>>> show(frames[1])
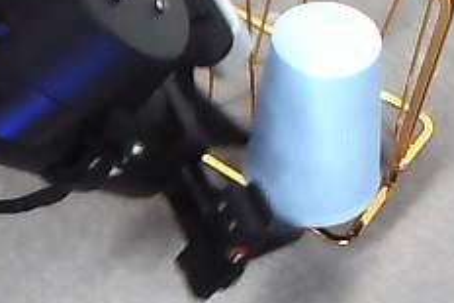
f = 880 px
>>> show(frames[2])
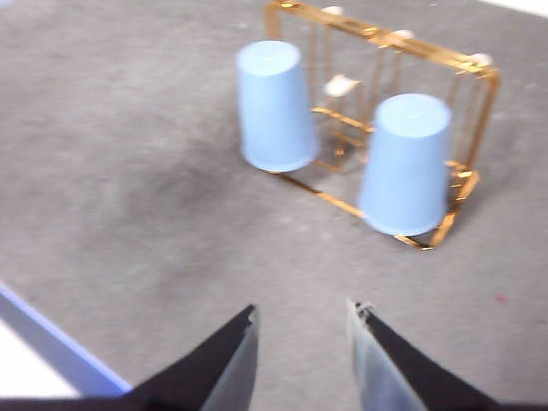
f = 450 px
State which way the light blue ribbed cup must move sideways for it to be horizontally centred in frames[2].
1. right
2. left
2

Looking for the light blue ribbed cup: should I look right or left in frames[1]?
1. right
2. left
1

